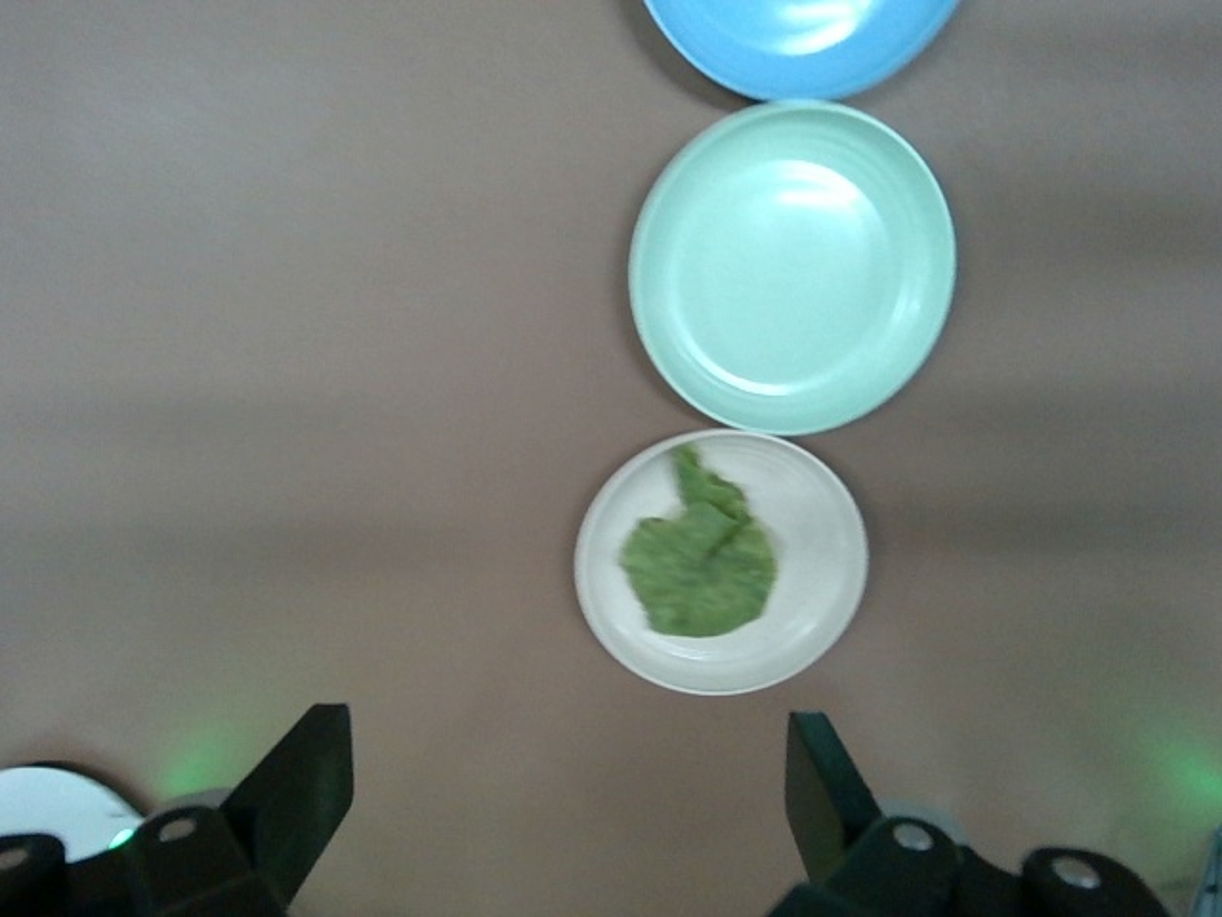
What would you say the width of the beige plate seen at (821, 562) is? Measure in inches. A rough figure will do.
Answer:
8
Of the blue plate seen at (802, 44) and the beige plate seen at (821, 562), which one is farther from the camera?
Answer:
beige plate
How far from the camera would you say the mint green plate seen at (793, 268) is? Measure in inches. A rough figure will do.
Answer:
18
